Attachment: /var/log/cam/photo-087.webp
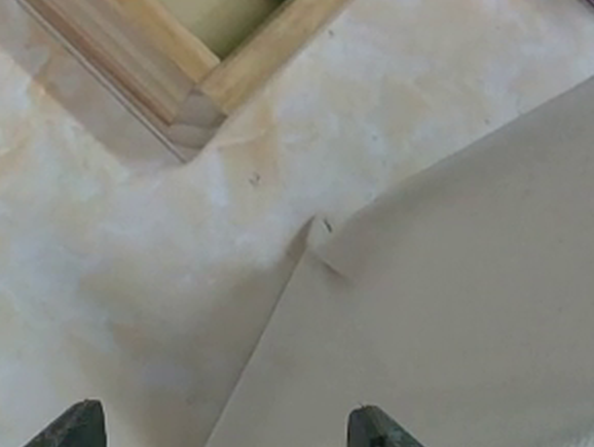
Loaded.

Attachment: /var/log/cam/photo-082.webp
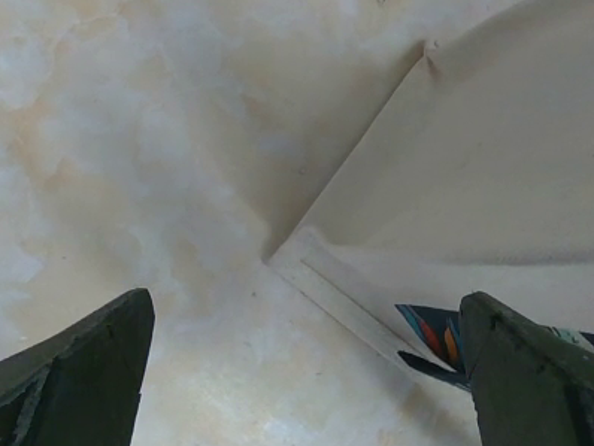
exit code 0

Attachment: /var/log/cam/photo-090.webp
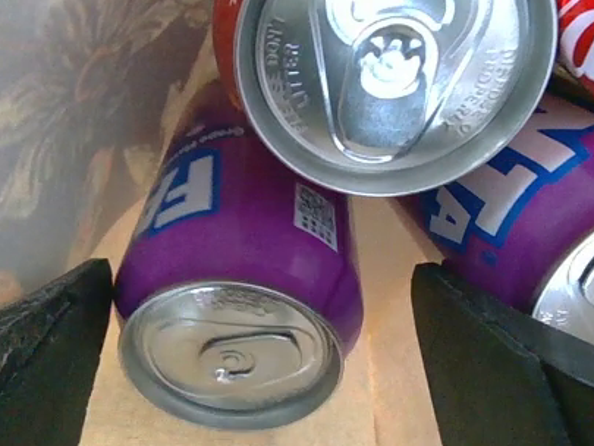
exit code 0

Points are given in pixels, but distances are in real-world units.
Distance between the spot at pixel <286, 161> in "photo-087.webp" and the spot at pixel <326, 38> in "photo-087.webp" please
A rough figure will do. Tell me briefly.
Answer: My estimate is 68 mm.
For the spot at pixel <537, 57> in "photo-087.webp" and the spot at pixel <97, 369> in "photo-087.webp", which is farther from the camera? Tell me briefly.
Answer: I'd go with the spot at pixel <537, 57> in "photo-087.webp".
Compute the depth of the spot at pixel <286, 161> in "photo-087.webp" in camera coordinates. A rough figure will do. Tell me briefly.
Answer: 367 mm.
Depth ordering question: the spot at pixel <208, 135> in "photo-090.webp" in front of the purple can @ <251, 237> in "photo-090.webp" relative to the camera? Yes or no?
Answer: No.
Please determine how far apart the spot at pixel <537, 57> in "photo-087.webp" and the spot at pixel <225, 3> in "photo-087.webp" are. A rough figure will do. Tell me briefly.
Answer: ~174 mm
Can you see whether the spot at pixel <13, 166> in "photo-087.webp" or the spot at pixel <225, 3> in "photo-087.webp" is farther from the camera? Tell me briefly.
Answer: The spot at pixel <225, 3> in "photo-087.webp" sits farther back.
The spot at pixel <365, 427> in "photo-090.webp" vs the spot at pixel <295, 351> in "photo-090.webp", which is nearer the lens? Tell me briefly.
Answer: Looks like the spot at pixel <295, 351> in "photo-090.webp".
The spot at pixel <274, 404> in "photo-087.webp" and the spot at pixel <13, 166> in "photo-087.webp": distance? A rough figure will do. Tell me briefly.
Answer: About 140 mm, straight-line.
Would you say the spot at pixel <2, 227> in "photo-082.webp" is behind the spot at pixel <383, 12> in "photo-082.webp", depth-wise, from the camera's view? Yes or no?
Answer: No.
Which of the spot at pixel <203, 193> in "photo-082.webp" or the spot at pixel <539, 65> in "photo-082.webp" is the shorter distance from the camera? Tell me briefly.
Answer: The nearer one is the spot at pixel <539, 65> in "photo-082.webp".
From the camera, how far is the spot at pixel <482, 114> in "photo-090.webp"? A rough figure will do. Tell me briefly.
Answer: Somewhere near 100 mm.
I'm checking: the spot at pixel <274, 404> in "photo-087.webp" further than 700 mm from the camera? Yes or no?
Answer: No.
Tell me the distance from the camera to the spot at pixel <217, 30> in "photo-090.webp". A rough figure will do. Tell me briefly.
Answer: It's 101 mm away.
